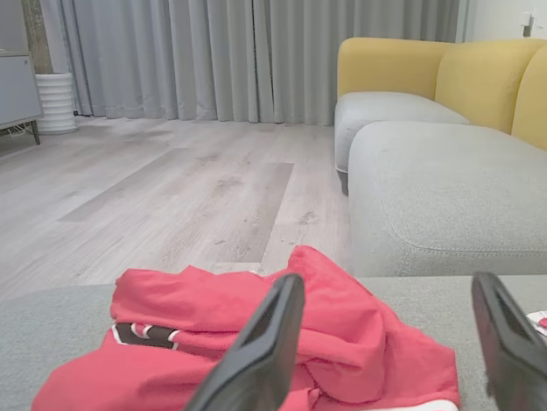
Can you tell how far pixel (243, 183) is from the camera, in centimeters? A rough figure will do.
202cm
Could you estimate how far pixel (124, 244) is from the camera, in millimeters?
1442mm
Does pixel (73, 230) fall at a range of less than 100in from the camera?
yes
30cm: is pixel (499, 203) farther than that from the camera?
yes
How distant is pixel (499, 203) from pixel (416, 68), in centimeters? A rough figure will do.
218cm
